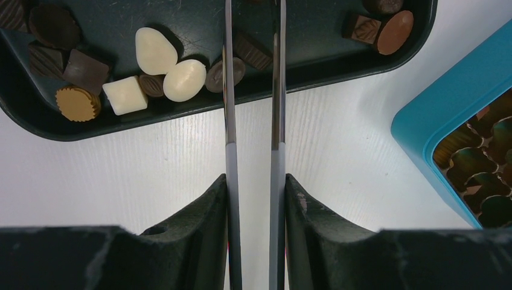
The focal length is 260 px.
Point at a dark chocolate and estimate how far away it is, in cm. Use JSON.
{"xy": [54, 28], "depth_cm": 18.2}
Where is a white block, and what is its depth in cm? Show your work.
Position in the image: (127, 96)
Edge pixels: (109, 100), (142, 91)
Span in the image = √((142 − 109)² + (100 − 91)²) = 34 px
Physical span ≈ 2.7 cm
Distance from the camera = focal length × physical span / span in the image = 260 × 2.7 / 34 = 20.6 cm
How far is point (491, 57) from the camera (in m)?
0.223
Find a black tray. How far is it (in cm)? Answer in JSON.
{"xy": [328, 60], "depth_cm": 23.0}
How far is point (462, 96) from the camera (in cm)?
22.0
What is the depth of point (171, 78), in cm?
20.6
